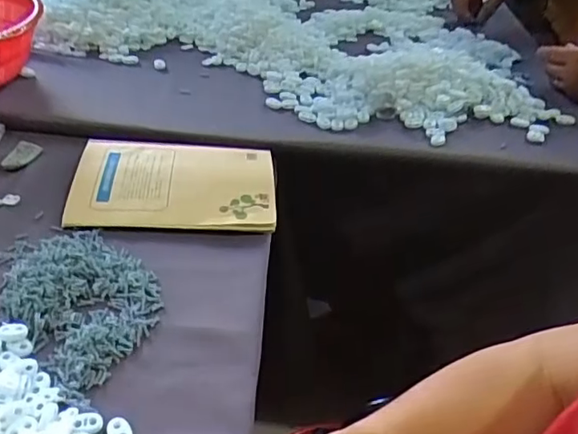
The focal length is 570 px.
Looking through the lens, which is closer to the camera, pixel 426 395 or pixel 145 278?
pixel 426 395

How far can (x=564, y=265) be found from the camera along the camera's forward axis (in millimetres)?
772

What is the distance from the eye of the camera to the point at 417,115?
756mm

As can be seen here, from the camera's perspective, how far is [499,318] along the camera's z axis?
815 millimetres

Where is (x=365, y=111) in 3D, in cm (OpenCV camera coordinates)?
(9.8, -13.6, 74.7)

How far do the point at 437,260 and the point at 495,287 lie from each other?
0.293 feet

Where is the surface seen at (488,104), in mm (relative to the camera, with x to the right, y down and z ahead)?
(260, -147, 774)

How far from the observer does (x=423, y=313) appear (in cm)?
82.4

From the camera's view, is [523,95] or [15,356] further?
[523,95]

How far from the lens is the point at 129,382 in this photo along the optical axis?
1.378 feet

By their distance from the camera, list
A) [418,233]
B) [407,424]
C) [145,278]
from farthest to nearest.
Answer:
[418,233]
[145,278]
[407,424]

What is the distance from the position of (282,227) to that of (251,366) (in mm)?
307

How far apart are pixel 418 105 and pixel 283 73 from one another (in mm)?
186

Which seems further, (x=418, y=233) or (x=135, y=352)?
(x=418, y=233)

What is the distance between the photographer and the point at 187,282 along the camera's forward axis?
19.91 inches

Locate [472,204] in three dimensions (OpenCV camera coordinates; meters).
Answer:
(0.223, -0.016, 0.721)

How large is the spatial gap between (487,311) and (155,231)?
49.4 cm

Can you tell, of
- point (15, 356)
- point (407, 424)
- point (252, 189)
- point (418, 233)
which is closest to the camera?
point (407, 424)

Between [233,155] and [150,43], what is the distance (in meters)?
0.35

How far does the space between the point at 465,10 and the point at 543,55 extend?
0.25m

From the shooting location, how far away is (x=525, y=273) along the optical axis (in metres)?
0.78

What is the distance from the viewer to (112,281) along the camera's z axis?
48.7cm

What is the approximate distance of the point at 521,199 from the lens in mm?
717
